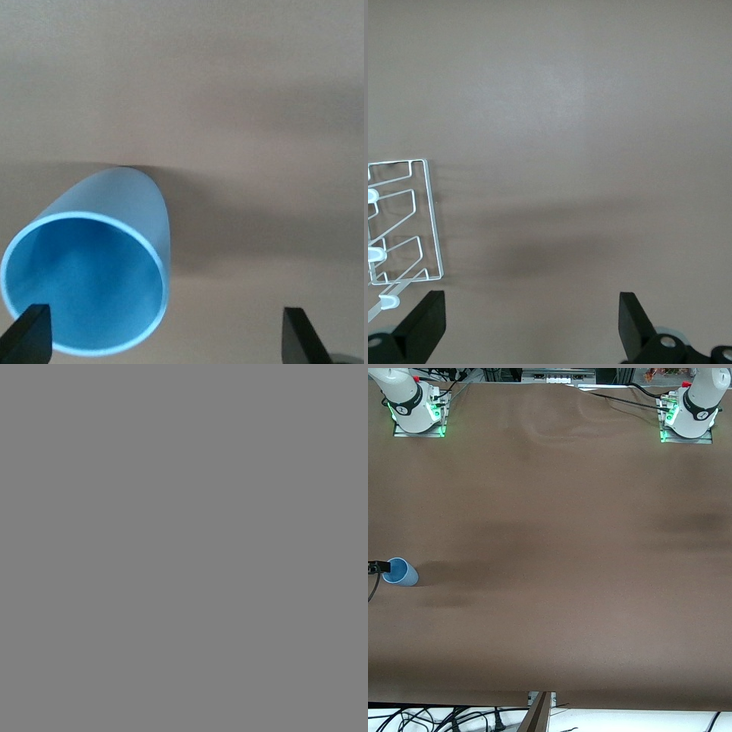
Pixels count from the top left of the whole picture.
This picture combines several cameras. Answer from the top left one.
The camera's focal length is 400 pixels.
- Where does the cup at (x=87, y=267) sit, left or right, with respect to the gripper?
- left
- Robot self-check: advance 20 centimeters in gripper direction; still short of the cup at (x=87, y=267)? Write 1 for yes and 0 for no.
- 0
